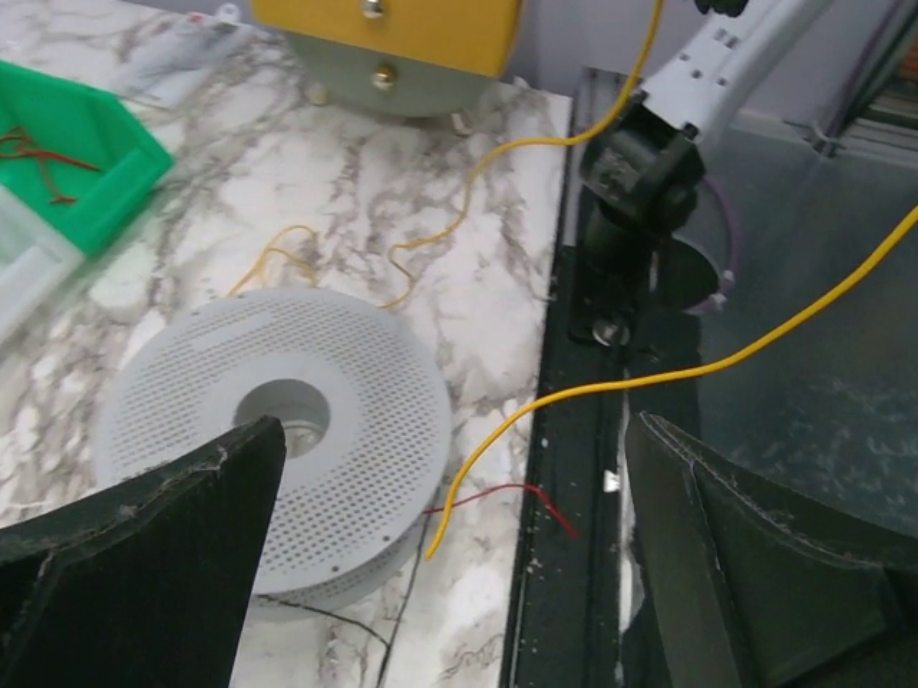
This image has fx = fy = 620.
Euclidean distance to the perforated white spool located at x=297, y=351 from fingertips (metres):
0.266
